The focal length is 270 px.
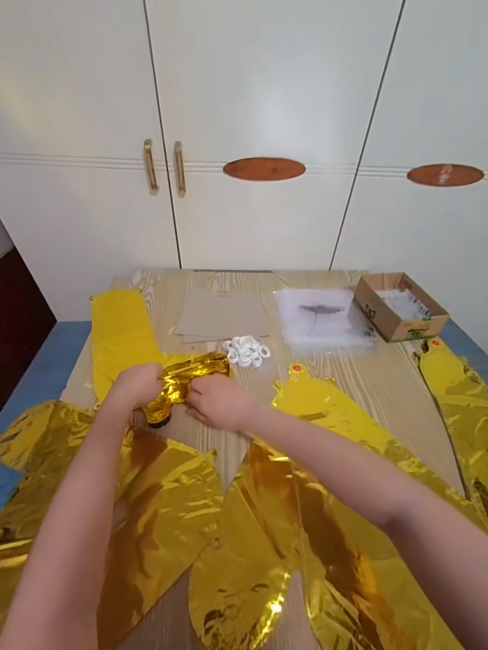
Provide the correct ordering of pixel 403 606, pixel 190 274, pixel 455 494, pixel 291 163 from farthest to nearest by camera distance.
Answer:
pixel 190 274 > pixel 291 163 > pixel 455 494 > pixel 403 606

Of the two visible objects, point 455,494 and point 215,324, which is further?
point 215,324

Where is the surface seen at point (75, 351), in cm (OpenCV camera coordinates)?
(-36.3, 5.7, 59.2)

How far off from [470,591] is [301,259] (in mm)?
765

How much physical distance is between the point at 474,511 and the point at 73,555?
0.50m

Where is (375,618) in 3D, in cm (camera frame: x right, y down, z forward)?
(14.6, 32.5, 30.4)

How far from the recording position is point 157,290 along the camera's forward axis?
72.6cm

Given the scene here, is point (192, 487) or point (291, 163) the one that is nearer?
point (192, 487)

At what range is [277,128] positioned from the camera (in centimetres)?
64.6

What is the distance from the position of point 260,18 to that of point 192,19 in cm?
12.7

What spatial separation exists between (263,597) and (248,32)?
0.90m

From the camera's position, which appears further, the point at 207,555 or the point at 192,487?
the point at 192,487

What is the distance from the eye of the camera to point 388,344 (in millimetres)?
624

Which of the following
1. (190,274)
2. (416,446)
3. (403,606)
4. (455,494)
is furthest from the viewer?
(190,274)

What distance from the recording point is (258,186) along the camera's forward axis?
0.74m

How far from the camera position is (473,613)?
0.20 m

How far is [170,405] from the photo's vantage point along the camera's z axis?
0.48 meters

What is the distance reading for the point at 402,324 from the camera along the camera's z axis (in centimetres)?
58.2

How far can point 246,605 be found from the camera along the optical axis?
30.7 cm

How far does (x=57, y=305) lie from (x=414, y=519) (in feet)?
3.41

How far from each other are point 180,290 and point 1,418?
441 millimetres

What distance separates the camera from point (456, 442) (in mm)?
465

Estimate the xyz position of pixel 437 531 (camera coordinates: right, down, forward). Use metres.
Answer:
(0.163, 0.174, 0.231)
